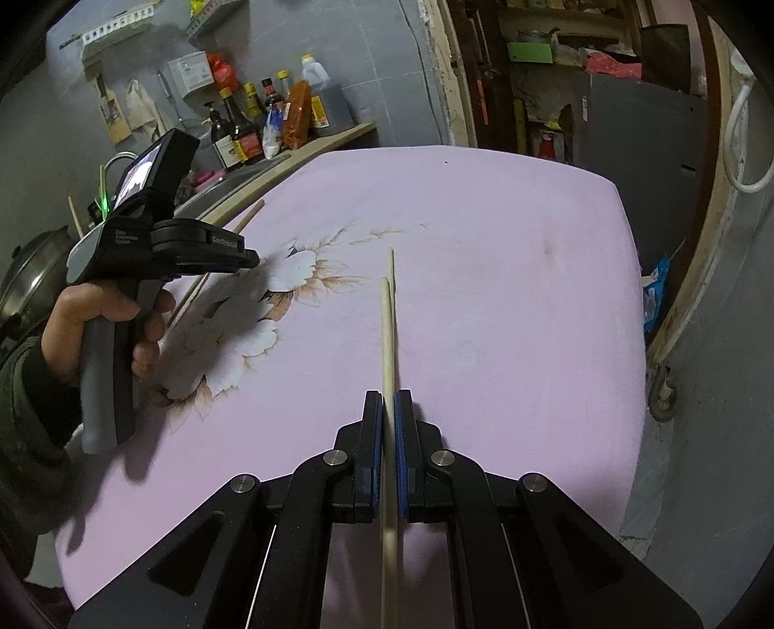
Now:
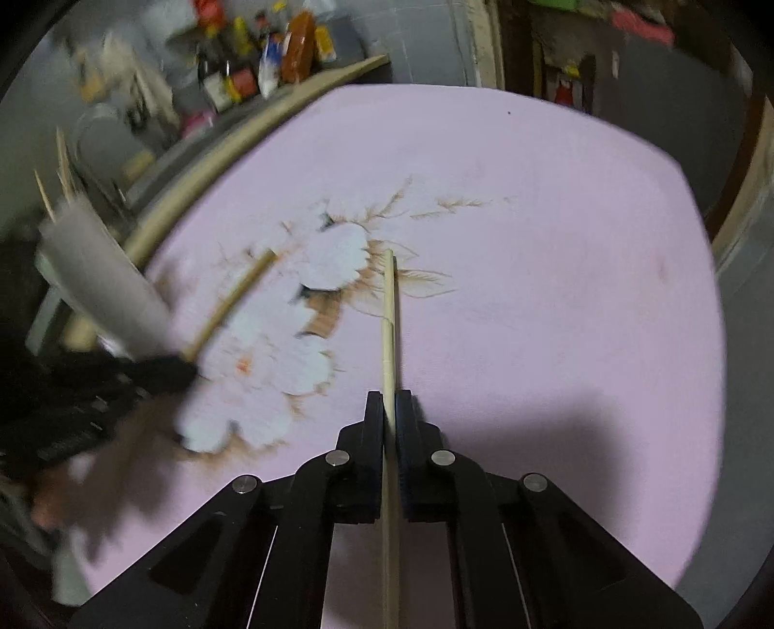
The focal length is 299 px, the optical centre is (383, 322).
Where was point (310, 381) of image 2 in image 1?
[261, 348]
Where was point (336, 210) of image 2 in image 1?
[300, 243]
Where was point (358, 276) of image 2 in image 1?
[305, 282]
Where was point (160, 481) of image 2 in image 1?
[138, 430]
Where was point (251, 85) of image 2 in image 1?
[257, 148]
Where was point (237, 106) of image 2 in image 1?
[244, 166]
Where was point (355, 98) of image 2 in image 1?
[335, 161]
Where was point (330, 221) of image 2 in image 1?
[295, 251]
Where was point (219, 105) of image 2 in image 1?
[229, 164]
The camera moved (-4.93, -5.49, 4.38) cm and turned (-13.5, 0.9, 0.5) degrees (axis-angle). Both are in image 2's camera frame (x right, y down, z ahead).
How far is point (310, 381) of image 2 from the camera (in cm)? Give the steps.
In image 1: (261, 348)
Lens distortion: too large to triangulate
Estimated depth: about 14.0 cm
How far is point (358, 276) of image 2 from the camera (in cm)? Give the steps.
In image 1: (305, 282)
Lens distortion: small
With the camera's turn undone = (305, 282) rotated by (13.5, -0.9, -0.5) degrees = (294, 207)
Shift in y = 207 - 276 = -69 px
Pixels from centre = 207 - 322 = -115 px
Depth = (focal length * move down - pixels from centre * move ahead) / shift = (299 * (-5.49) - (-115) * 4.38) / (-69) = (-1641.51 - (-503.7)) / (-69) = -1137.81 / (-69) = 16.5 cm
